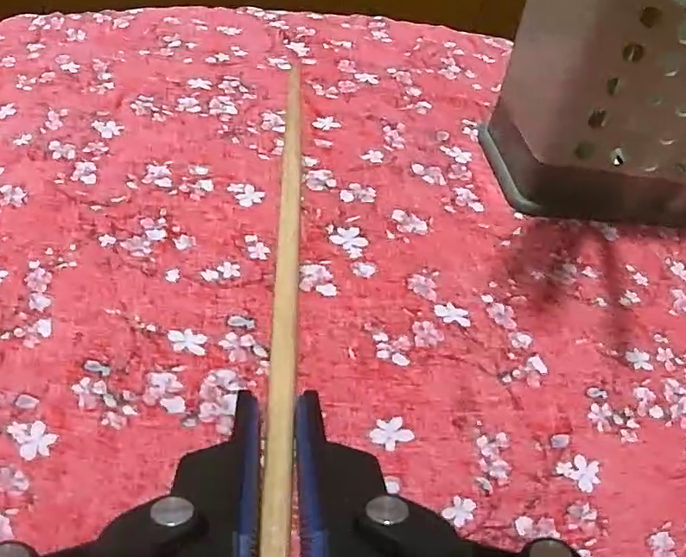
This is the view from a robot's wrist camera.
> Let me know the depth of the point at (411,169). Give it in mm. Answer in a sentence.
The point at (411,169) has a depth from the camera of 202 millimeters.
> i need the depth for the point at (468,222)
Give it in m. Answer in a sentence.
The camera is separated from the point at (468,222) by 0.188 meters.
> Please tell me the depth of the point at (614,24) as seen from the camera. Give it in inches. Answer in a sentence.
From the lens, the point at (614,24) is about 5.3 inches away.
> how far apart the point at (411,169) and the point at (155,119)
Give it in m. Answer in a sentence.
In the real scene, the point at (411,169) and the point at (155,119) are separated by 0.106 meters, point to point.
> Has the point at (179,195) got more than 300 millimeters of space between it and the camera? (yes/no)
no
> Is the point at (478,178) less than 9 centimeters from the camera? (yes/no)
no
